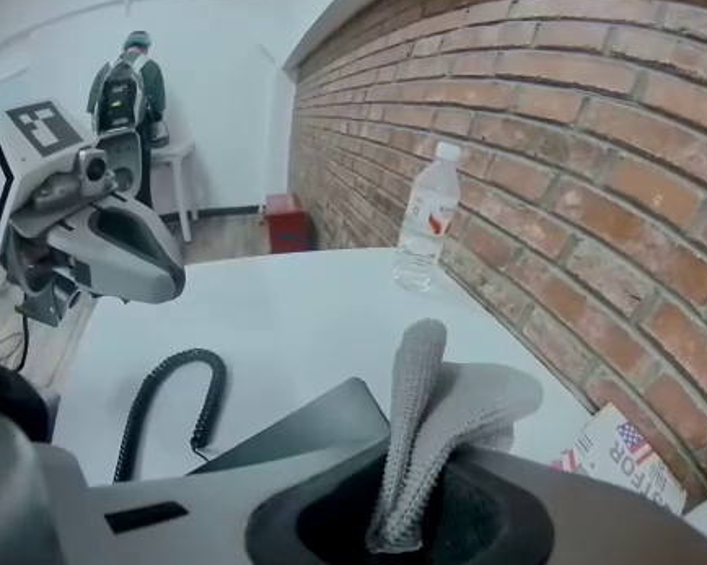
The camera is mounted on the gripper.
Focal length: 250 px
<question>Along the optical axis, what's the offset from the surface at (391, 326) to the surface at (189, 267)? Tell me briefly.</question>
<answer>About 0.069m.</answer>
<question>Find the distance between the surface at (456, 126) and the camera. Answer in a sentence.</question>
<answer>It's roughly 0.411m from the lens.</answer>
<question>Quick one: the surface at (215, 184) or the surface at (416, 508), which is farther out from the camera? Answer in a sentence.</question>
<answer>The surface at (215, 184) is the farther one.</answer>
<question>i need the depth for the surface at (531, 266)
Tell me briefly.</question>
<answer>Looks like 0.299m.</answer>
